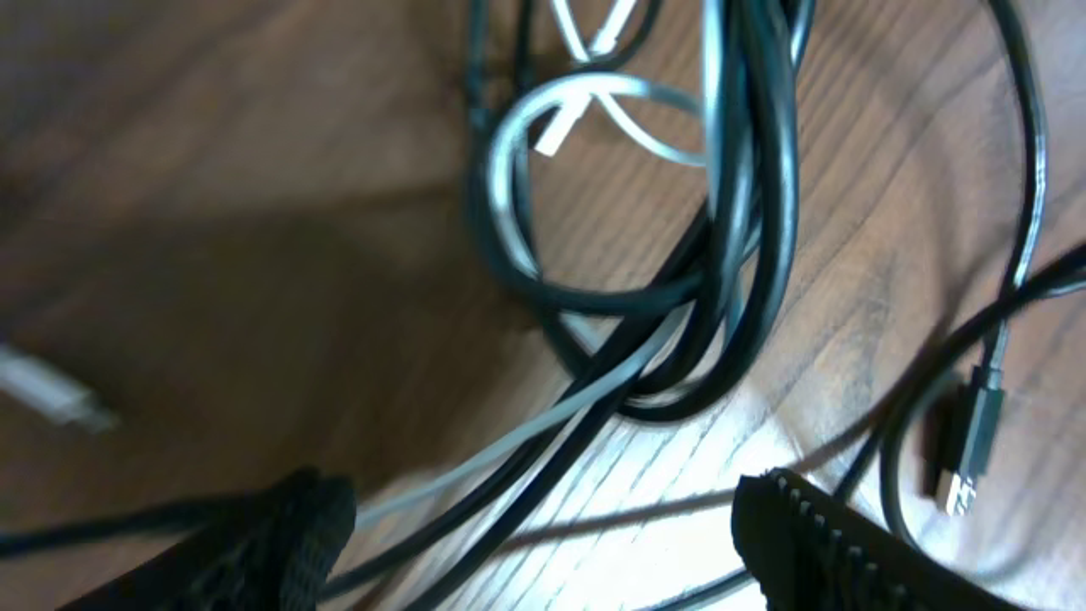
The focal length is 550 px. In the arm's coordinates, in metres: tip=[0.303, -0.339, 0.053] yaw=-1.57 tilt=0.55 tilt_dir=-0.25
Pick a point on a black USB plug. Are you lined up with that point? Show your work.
Black USB plug: pixel (974, 416)
Going straight down, the gripper lands at: (512, 445)
Error right in the image ≈ 0.139 m
Error up in the image ≈ 0.007 m
Image right, in the arm's axes = (cos(yaw), sin(yaw)) = (cos(-1.57), sin(-1.57)) = (0.001, -1.000)
Image up, in the arm's axes = (-sin(yaw), cos(yaw)) = (1.000, 0.001)
Move = error right * image right + error up * image up = 0.139 * (0.001, -1.000) + 0.007 * (1.000, 0.001) = (0.007, -0.139) m
Target = tip + move = (0.303, -0.339) + (0.007, -0.139) = (0.310, -0.478) m
Distance to move = sqrt(0.007^2 + (-0.139)^2) = 0.139 m
Lined up (within 0.02 m)? 0.139 >= 0.02, so no
